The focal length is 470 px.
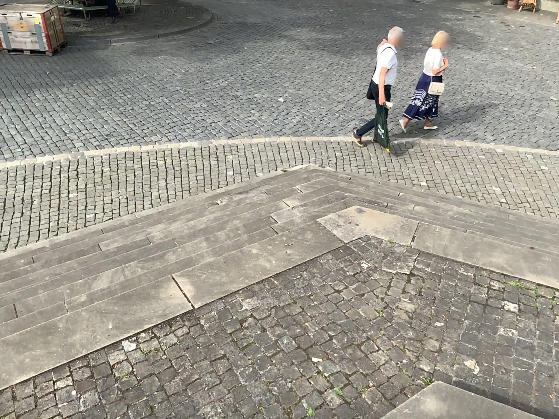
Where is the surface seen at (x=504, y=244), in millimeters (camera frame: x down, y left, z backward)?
(250, -1661, -3396)

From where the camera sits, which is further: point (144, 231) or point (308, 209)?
point (144, 231)

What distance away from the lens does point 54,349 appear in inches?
98.5

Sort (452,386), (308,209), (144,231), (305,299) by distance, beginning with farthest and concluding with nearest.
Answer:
(144,231) > (308,209) > (305,299) > (452,386)

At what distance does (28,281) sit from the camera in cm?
368

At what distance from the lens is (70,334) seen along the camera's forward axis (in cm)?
263

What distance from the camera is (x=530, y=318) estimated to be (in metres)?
2.71

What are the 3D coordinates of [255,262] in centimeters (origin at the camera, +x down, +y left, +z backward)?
(35, 13, -315)

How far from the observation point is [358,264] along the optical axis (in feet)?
10.3

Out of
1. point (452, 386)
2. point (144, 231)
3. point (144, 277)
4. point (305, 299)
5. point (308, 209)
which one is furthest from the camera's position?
point (144, 231)

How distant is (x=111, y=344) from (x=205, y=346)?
0.50 metres

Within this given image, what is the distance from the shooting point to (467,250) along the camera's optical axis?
10.6 ft

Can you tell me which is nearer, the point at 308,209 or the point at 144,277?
the point at 144,277

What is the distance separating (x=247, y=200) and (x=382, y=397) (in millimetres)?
2991

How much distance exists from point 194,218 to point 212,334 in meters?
2.25

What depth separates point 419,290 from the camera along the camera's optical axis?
2.93 metres

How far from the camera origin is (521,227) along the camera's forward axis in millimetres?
4137

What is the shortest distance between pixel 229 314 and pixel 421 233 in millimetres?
1566

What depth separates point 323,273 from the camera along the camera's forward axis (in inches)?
121

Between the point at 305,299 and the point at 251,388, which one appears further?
the point at 305,299

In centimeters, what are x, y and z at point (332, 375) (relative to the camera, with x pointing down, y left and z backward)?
(85, -29, -240)

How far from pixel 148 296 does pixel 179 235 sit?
4.32ft

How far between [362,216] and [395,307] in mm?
1053
